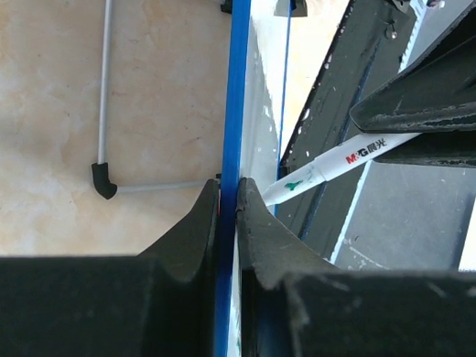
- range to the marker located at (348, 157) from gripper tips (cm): 4.5
